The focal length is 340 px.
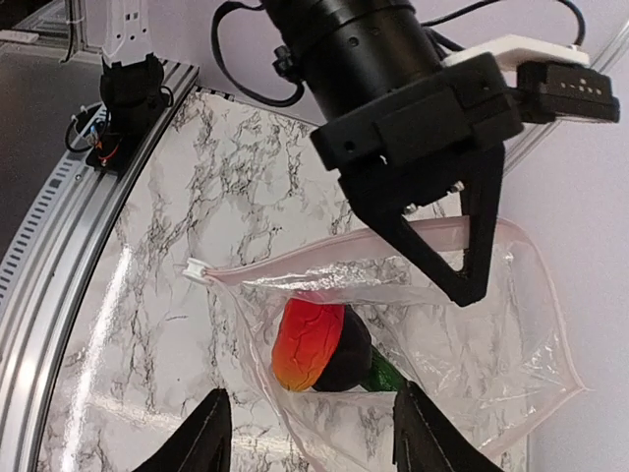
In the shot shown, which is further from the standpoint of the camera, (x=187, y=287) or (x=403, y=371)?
(x=403, y=371)

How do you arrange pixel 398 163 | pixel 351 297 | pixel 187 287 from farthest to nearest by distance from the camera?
pixel 187 287 > pixel 351 297 > pixel 398 163

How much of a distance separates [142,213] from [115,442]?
0.960 feet

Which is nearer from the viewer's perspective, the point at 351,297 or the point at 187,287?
the point at 351,297

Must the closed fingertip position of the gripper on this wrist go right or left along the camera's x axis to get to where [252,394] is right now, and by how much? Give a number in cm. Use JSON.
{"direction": "left", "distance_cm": 6.4}

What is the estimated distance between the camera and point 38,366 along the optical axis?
282mm

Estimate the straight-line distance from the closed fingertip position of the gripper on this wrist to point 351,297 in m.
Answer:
0.083

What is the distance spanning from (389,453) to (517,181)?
647mm

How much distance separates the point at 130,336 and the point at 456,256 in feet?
1.157

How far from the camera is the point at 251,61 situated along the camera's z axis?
0.606 metres

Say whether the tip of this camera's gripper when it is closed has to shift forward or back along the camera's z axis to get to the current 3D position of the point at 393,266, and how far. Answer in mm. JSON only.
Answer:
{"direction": "forward", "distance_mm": 62}

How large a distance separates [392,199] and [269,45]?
57.6cm

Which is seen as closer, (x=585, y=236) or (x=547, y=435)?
(x=547, y=435)

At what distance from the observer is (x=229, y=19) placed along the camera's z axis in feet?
1.754

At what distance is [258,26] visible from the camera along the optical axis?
0.543 meters

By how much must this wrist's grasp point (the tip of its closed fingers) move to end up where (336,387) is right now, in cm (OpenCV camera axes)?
(2.7, 9.3, 20.0)

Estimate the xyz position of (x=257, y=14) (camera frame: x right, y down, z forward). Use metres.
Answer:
(-0.088, -0.398, 0.524)

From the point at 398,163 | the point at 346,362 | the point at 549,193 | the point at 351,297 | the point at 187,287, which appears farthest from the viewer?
the point at 549,193

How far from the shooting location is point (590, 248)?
456 mm

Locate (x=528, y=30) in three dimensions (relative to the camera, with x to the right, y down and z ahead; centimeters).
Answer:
(41.7, -38.0, 46.2)

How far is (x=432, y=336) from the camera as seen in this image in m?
0.469

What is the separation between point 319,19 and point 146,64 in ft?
1.218

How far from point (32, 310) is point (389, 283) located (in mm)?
406

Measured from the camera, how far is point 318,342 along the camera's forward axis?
236 millimetres

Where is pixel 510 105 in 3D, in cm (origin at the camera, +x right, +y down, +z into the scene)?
(6.3, -3.9, 8.6)

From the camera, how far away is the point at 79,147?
442mm

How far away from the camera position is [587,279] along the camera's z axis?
44.6 centimetres
